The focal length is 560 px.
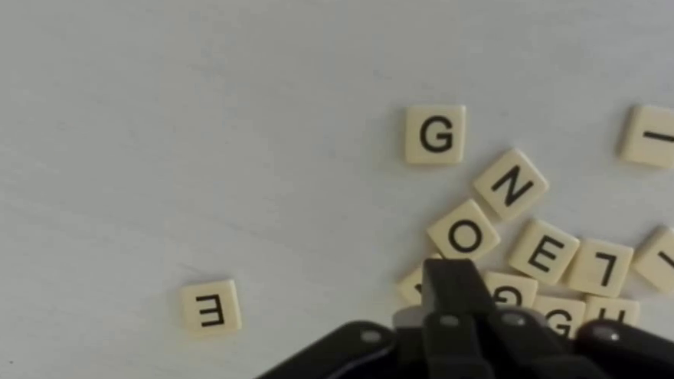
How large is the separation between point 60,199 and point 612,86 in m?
0.184

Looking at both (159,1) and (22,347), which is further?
(22,347)

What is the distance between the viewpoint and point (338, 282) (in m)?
0.194

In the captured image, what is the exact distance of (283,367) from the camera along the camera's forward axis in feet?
0.355

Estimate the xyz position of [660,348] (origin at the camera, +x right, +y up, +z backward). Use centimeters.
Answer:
(6.6, -3.2, -11.1)

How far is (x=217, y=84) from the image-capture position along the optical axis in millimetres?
181

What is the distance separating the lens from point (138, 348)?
0.198 m

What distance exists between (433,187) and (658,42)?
8.4 centimetres

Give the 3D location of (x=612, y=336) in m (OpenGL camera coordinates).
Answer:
(0.058, -0.031, -0.115)

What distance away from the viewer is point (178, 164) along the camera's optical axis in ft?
0.610

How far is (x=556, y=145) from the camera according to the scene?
0.607 ft

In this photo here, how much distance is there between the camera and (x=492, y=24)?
0.178 meters

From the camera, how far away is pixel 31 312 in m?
0.196

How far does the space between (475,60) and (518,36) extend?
1.5 cm

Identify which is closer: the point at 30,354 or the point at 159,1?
the point at 159,1

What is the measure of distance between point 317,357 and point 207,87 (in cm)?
10.4

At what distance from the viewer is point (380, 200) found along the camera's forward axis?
18.8 cm

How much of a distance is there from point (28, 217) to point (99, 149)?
0.112 ft

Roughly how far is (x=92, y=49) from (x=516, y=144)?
0.138 metres

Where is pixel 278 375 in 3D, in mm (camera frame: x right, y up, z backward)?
(-11, -36, -105)
